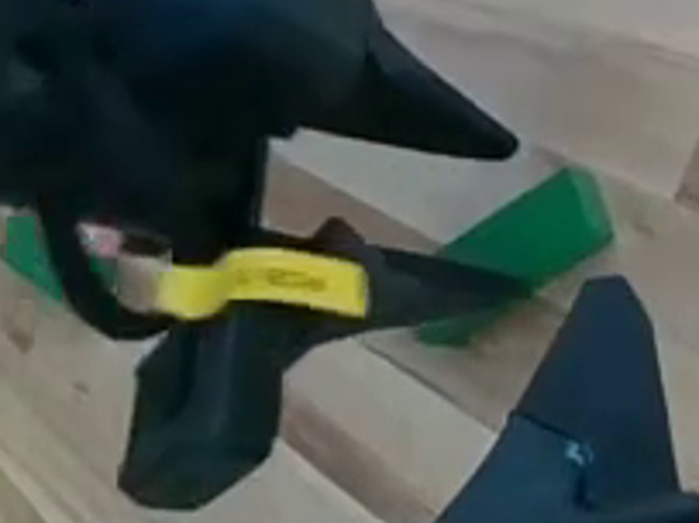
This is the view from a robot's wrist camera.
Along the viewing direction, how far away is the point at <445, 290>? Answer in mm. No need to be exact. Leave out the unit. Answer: 319
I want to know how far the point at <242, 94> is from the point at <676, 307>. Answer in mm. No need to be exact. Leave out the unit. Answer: 135
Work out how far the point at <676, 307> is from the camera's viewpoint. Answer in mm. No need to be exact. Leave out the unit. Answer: 316
